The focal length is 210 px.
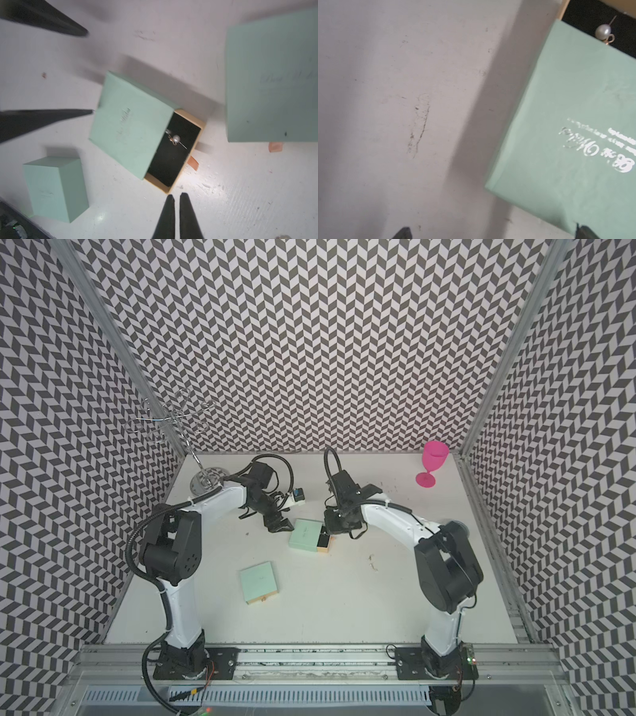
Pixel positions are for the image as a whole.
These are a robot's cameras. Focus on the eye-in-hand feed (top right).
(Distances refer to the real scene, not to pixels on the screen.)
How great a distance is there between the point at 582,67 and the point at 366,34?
0.141 meters

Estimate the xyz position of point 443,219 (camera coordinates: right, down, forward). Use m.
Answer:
(-0.022, 0.061, 0.138)

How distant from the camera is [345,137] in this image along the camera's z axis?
0.460ft

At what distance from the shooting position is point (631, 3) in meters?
0.131

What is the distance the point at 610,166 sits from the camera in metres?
0.109

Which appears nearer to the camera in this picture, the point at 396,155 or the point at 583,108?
the point at 583,108

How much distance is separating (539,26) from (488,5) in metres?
0.039

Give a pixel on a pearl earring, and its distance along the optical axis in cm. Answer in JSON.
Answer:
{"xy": [602, 31], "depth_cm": 13.6}

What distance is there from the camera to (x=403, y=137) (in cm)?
14.0

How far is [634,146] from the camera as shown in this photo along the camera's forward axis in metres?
0.110

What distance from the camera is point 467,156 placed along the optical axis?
0.140 meters

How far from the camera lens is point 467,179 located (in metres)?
0.139

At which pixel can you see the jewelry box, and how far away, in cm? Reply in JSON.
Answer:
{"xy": [603, 146], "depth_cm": 10.9}

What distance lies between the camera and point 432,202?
0.453 feet

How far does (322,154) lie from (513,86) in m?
0.137

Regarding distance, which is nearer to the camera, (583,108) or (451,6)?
(583,108)

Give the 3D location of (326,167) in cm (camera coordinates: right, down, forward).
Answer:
(-10.2, 3.0, 14.0)

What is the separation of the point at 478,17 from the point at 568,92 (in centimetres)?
7.9
